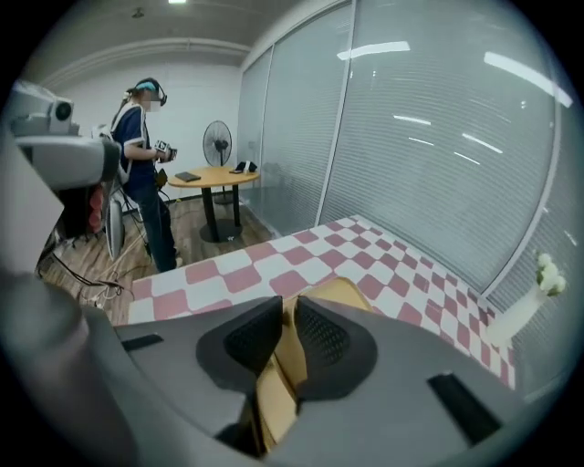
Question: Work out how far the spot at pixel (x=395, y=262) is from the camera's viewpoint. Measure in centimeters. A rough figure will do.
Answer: 43 cm.

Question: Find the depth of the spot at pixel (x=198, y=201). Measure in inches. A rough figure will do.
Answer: 94 in.

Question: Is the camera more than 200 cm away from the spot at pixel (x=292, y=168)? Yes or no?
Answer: No.

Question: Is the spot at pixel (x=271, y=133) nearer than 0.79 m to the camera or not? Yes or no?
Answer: No.

